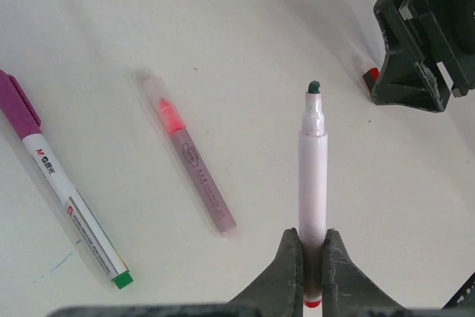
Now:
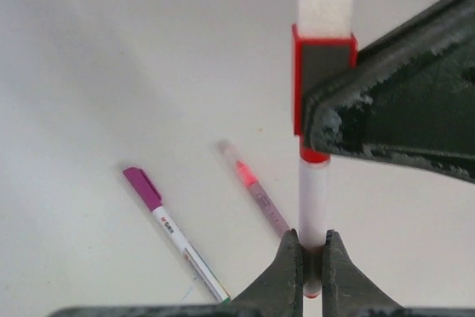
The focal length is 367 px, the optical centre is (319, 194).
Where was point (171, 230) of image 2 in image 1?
[51, 169]
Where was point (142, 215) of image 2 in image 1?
[4, 141]
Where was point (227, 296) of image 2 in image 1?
[126, 269]
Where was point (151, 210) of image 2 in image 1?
[20, 136]
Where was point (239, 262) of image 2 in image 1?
[147, 227]
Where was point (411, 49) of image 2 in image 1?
moved
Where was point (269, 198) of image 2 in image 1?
[197, 152]
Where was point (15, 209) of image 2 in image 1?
out of view
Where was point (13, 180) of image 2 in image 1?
out of view
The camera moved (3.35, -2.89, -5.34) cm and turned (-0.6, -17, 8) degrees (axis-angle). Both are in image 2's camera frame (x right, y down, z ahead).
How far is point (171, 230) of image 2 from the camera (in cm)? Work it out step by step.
Same point in image 1: (51, 169)
Lens distortion: small
With the camera's turn undone = (51, 169) rotated by (0.6, 17, -8) degrees = (190, 194)
Disparity in y = 194 − 230 = -36 px
Pixels from centre = 194 − 194 = 0 px
Depth = (focal length × move down − pixels from centre × move ahead) / disparity = (367 × (-2.89) − 0 × (-5.34)) / (-36) = (-1060.63 − 0) / (-36) = -1060.63 / (-36) = 29.5 cm
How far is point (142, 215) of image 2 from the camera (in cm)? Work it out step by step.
Same point in image 1: (4, 141)
Lens distortion: small
With the camera's turn undone = (4, 141) rotated by (0.6, 17, -8) degrees = (154, 177)
Disparity in y = 177 − 215 = -38 px
Pixels from centre = 177 − 194 = -17 px
Depth = (focal length × move down − pixels from centre × move ahead) / disparity = (367 × (-2.89) − (-17) × (-5.34)) / (-38) = (-1060.63 − 90.78) / (-38) = -1151.41 / (-38) = 30.3 cm
